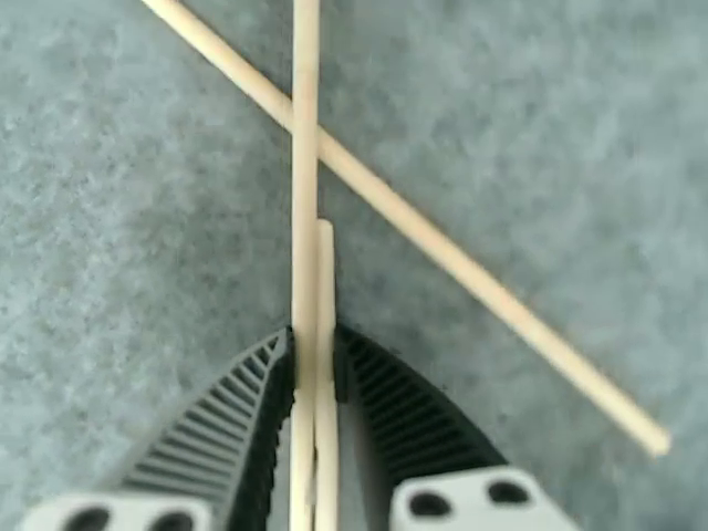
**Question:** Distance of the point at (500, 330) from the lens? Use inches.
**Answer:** 5.6 inches

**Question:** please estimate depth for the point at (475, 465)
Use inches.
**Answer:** 3.3 inches

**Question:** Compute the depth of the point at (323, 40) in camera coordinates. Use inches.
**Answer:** 5.1 inches

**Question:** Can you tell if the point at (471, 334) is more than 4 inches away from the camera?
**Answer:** yes

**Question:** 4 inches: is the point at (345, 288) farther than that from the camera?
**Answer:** yes

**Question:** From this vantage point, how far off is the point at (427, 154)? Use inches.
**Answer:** 5.3 inches

